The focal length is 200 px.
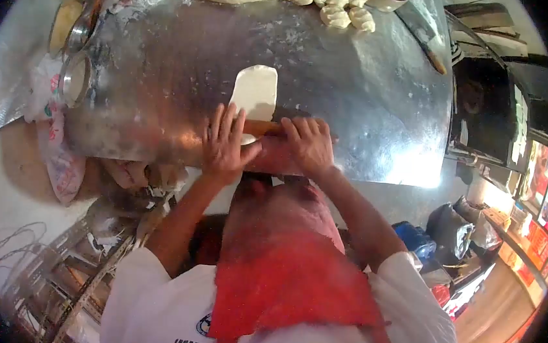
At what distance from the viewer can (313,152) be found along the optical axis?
1.310 feet

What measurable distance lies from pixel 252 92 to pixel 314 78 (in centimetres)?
15.0

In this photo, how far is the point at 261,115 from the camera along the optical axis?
0.440m

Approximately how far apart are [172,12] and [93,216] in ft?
3.197

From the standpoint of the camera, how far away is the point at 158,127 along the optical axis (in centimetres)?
43.7

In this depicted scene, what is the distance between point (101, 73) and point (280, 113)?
0.568 m

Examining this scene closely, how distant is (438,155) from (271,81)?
0.561m

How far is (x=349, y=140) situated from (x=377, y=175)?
0.135m

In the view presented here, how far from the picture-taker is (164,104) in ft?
1.394

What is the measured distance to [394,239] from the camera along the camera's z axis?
340 mm

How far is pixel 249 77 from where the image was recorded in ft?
1.364

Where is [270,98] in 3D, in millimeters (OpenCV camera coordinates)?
(-6, -164, 430)

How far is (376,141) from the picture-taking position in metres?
0.471

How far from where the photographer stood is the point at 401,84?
16.51 inches

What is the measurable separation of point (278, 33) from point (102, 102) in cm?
54.6

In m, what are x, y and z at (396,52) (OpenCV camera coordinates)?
(0.334, -0.317, 0.390)

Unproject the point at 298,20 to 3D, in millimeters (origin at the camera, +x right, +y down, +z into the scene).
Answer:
(62, -363, 378)

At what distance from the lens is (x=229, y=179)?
0.408m
